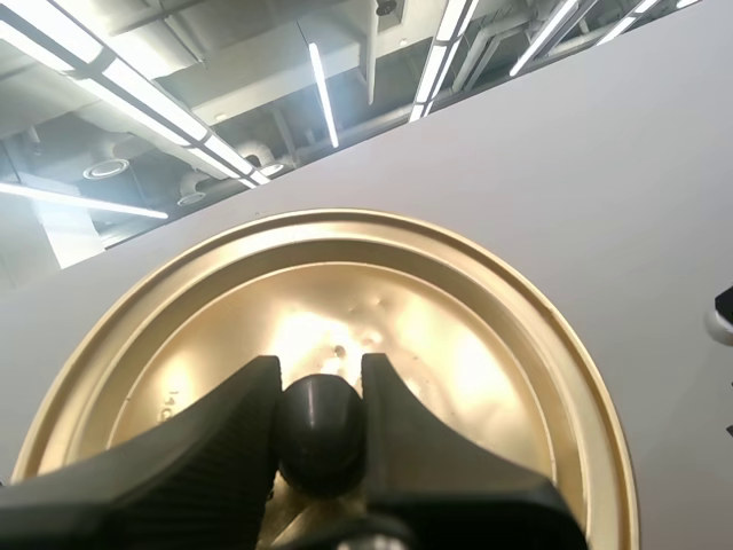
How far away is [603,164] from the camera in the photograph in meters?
0.550

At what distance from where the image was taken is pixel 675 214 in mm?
549

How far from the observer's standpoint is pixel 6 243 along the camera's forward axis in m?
3.514

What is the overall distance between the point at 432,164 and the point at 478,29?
4.615 meters

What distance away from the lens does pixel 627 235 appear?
0.550 meters

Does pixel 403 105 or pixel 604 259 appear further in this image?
pixel 403 105

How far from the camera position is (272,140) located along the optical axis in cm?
432.5

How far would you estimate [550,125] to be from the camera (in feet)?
1.808

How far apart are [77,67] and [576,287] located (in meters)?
2.241

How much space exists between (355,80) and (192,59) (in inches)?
85.22

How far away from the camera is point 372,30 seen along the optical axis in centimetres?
348.3

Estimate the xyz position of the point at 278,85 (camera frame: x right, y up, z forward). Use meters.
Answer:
(-0.823, 1.627, 3.825)

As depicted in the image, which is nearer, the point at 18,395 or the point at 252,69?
the point at 18,395

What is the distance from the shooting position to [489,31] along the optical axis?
174.20 inches

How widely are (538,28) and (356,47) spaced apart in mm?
1970

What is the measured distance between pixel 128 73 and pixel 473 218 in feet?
7.646

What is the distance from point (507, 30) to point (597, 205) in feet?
15.156

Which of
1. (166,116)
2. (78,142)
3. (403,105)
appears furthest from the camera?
(403,105)

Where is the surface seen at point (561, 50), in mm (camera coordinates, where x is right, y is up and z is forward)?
(1988, 2368, 4686)

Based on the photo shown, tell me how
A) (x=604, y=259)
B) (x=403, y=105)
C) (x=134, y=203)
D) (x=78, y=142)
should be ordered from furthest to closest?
(x=403, y=105) → (x=134, y=203) → (x=78, y=142) → (x=604, y=259)

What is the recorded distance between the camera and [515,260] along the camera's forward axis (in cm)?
54.9

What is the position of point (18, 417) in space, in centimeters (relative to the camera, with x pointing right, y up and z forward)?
(-44.9, -18.1, 55.7)

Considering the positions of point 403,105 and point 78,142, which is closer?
point 78,142
